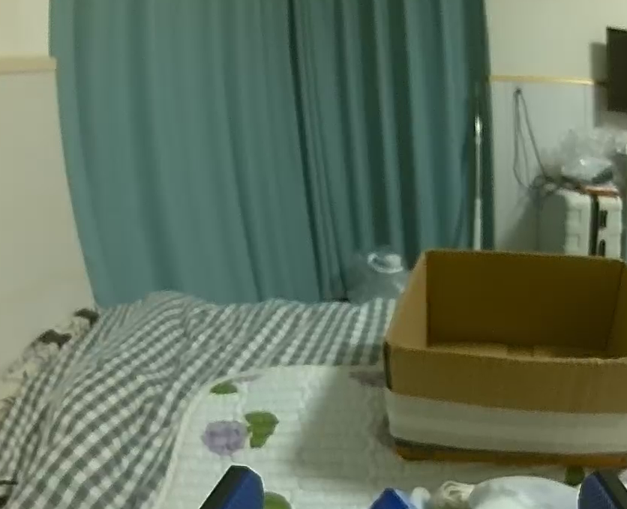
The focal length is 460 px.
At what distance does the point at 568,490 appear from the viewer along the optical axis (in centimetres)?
22.4

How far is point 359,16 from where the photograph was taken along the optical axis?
2077mm

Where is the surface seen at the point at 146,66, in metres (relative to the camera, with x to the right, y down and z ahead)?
(-0.438, -0.487, 1.059)

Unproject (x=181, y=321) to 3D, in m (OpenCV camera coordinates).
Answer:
(-0.200, 0.092, 0.669)

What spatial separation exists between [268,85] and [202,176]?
69.9 centimetres

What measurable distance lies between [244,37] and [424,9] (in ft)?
3.06

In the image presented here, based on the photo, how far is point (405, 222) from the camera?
88.87 inches

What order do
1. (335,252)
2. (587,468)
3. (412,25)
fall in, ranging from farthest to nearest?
(335,252)
(412,25)
(587,468)

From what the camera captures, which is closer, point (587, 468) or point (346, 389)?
point (587, 468)

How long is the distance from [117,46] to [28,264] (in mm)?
578

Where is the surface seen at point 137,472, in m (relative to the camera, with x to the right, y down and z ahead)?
(-0.164, 0.178, 0.354)

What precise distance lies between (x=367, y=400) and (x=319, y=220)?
6.195ft

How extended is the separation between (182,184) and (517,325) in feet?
3.33

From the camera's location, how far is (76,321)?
2.305 ft

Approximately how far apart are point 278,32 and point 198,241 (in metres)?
1.17

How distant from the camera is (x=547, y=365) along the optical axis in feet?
0.87

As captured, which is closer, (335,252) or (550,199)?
(550,199)

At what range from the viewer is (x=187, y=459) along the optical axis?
1.199 feet

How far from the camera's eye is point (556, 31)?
70.83 inches

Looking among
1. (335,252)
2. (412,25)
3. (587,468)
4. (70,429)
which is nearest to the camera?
(587,468)

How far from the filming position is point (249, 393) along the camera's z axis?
44.0cm

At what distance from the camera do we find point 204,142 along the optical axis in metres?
1.35

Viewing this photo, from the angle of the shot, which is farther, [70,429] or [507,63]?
[507,63]
